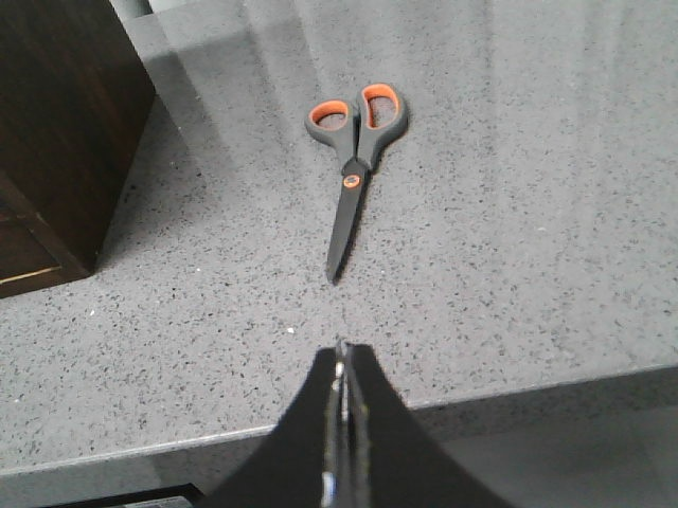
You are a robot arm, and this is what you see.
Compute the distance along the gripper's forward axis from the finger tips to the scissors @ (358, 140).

27.7 cm.

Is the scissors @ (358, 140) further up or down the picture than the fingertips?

Up.

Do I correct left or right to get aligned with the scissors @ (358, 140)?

Right.

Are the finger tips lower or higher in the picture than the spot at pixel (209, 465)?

Higher.

